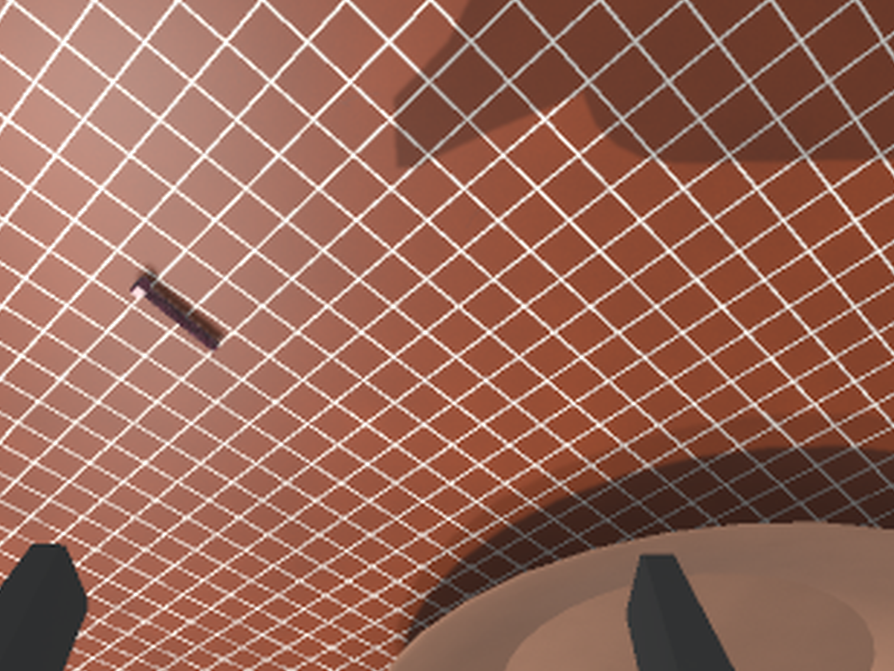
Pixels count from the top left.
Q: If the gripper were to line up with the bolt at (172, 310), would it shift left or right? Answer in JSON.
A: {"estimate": "left"}
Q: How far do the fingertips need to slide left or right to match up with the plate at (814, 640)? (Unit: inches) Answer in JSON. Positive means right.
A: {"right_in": 5.6}
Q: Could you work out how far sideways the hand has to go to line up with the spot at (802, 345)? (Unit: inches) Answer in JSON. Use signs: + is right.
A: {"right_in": 4.1}
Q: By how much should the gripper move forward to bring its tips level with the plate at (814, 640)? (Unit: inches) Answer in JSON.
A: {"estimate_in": 3.4}
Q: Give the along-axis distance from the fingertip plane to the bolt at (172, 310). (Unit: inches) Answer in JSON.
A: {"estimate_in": 3.2}
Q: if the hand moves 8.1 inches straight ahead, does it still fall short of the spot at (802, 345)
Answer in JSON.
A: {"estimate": false}
